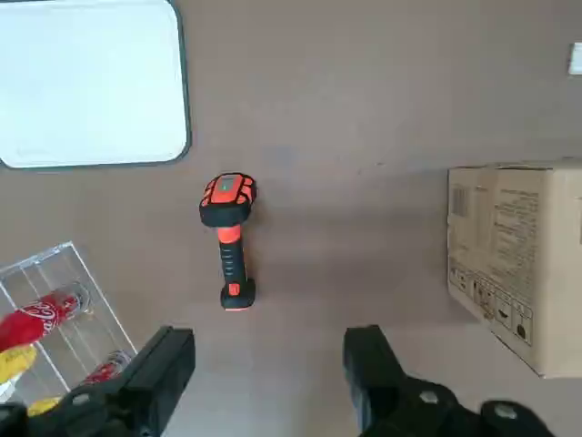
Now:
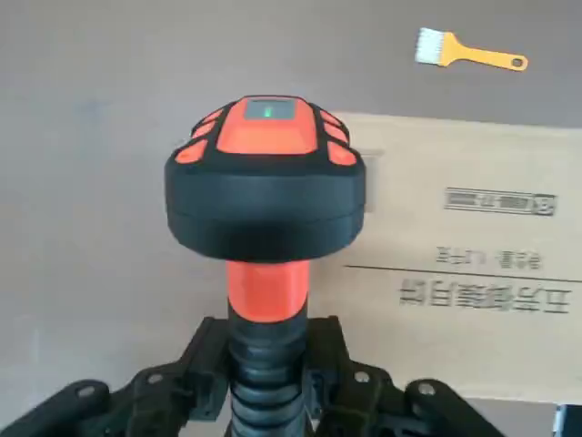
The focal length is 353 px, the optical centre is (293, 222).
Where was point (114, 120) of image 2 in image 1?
[301, 162]
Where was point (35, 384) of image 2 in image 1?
[252, 387]
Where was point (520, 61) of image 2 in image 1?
out of view
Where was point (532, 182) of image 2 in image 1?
out of view
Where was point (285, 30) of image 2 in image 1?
[446, 63]
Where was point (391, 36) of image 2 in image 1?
[544, 55]
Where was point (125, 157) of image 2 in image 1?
[314, 192]
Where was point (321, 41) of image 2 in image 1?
[480, 69]
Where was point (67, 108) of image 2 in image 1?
[260, 156]
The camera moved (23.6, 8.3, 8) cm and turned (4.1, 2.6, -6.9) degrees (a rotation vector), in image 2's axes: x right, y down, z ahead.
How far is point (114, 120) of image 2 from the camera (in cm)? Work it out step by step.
Match in image 1: (301, 162)
Lens distortion: small
Corrected for the turn = (301, 162) rotated by (-4.1, -2.6, 6.9) degrees = (291, 188)
Disparity in x = 291 - 114 = 177 px
Pixels from centre = 291 - 293 = -2 px
Depth = (focal length * move right - pixels from centre * move ahead) / disparity = (353 * 23.6 - (-2) * 8) / 177 = (8330.8 - (-16)) / 177 = 8346.8 / 177 = 47.2 cm
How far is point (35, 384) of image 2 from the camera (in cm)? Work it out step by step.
Match in image 1: (252, 387)
Lens distortion: small
Corrected for the turn = (252, 387) rotated by (-4.1, -2.6, 6.9) degrees = (212, 413)
Disparity in x = 212 - 35 = 177 px
Pixels from centre = 212 - 293 = -81 px
Depth = (focal length * move right - pixels from centre * move ahead) / disparity = (353 * 23.6 - (-81) * 8) / 177 = (8330.8 - (-648)) / 177 = 8978.8 / 177 = 50.7 cm
